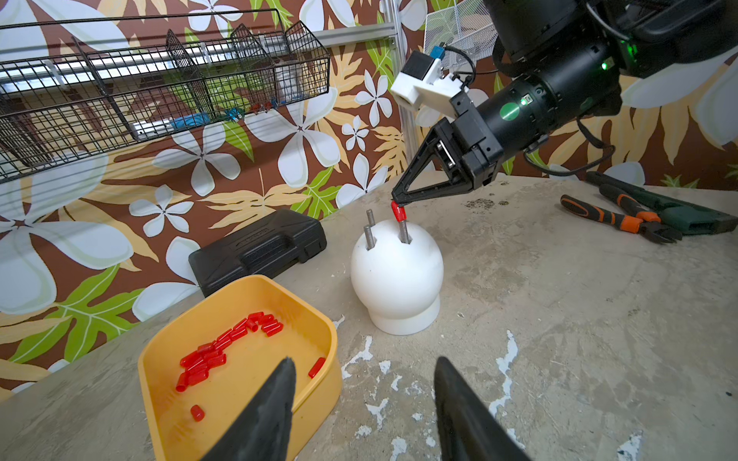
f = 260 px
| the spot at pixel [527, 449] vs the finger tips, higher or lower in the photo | lower |
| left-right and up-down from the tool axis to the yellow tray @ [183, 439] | 17.7 cm left / 19.6 cm down |
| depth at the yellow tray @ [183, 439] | 24.9 cm |
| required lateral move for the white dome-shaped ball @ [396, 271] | right |
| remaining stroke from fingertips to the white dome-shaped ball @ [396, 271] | 16.6 cm |
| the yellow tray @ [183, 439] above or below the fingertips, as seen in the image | below |
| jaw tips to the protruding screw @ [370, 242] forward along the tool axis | 19.0 cm |
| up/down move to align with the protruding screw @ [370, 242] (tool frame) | 5.9 cm down |
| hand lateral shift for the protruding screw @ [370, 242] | 0.4 cm right |
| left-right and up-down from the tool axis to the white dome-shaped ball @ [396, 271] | 3.2 cm right / 7.9 cm down |
